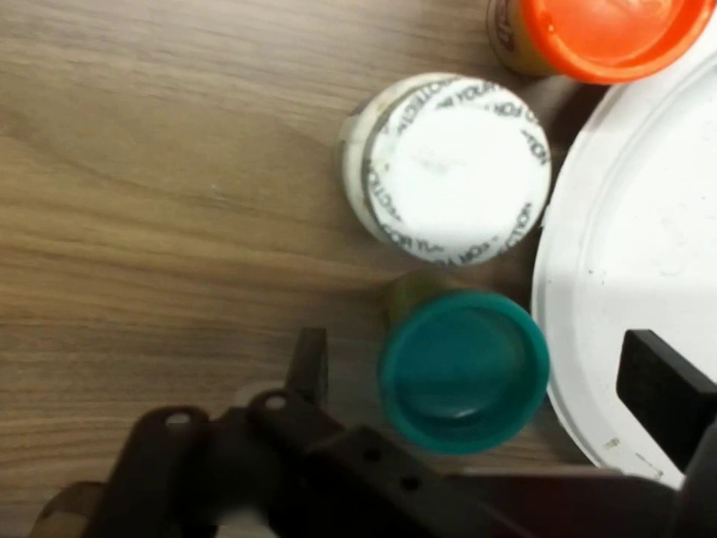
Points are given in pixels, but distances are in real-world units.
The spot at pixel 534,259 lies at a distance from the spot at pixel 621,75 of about 3.2 inches.
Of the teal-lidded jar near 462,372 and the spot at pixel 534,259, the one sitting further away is the spot at pixel 534,259.
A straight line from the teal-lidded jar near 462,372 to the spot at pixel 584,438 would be 3.2 inches long.
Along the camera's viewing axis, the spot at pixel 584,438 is 8.2 inches out.
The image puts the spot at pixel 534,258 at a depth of 8.2 inches.
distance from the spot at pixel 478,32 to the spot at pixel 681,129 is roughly 3.3 inches
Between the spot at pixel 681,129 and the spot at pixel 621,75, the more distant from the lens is the spot at pixel 681,129.
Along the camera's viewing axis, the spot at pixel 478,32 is 7.4 inches out.
